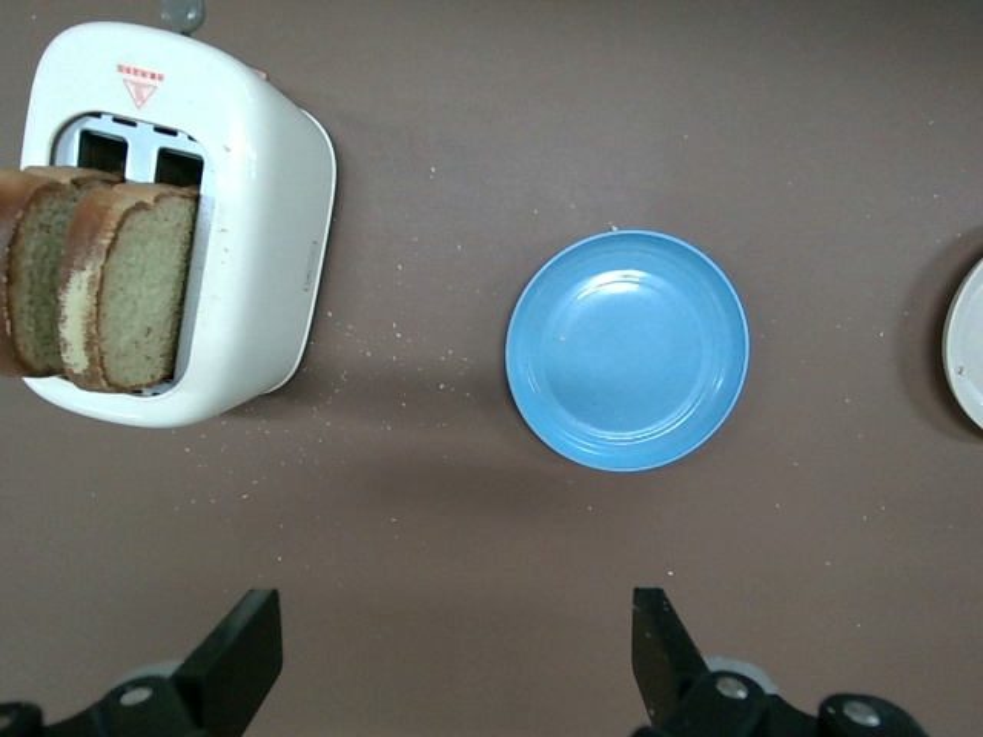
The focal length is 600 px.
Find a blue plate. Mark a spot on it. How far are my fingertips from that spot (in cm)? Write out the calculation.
Where the fingertips would meet: at (459, 600), depth ≈ 16.4 cm
Blue plate: at (627, 349), depth ≈ 50.0 cm
Ahead = object depth − fingertip depth = 50.0 − 16.4 = 33.6 cm
Right of the fingertips ≈ 12.0 cm
Down from the fingertips ≈ -8.4 cm
Straight-line distance = √(ahead² + right² + down²) = √(33.6² + 12.0² + (-8.4)²) = 36.7 cm
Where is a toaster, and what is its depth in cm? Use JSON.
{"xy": [252, 185], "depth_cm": 32.7}
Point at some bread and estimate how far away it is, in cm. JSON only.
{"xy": [108, 278], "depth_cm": 26.7}
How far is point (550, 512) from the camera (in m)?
0.53
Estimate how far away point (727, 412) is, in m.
0.49
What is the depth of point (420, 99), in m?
0.47
